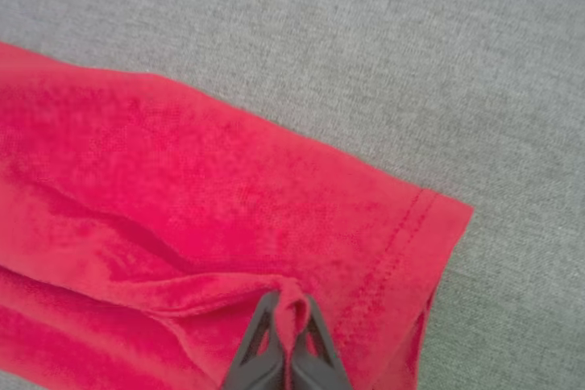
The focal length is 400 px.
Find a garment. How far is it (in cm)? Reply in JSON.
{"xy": [51, 209], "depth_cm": 14.7}
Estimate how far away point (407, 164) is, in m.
0.149
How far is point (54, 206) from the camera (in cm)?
14.8
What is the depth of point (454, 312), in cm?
14.0
